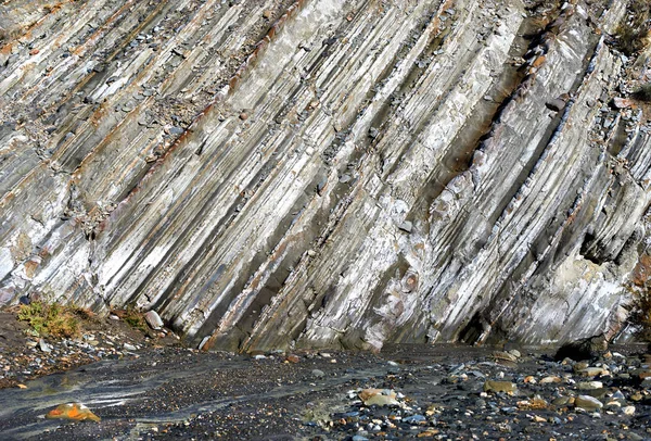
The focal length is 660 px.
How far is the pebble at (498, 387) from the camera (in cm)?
749.2
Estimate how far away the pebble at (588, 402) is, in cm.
680.5
